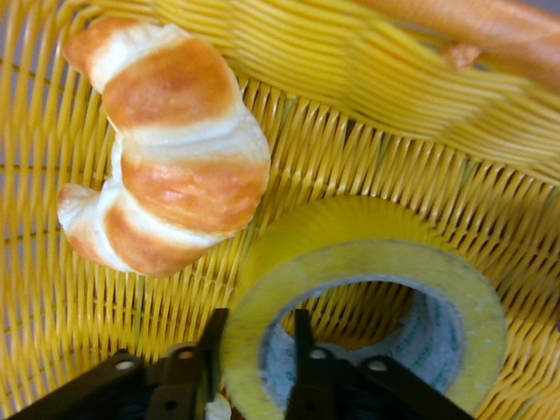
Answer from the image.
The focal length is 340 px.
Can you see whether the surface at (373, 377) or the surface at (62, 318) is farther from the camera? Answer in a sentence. The farther one is the surface at (62, 318).
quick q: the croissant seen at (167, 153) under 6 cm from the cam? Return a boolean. False
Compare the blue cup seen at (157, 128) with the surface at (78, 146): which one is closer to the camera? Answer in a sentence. I can't answer that: there isn't a blue cup in the photo.
